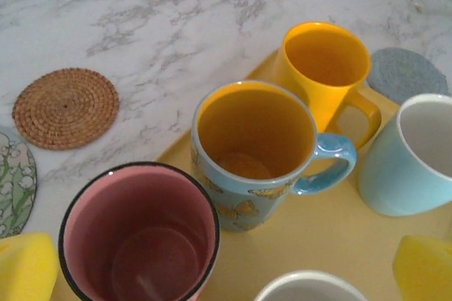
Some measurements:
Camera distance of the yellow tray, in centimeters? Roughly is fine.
31 cm
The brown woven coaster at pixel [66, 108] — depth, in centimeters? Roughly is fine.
36 cm
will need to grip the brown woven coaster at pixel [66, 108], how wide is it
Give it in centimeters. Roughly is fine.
11 cm
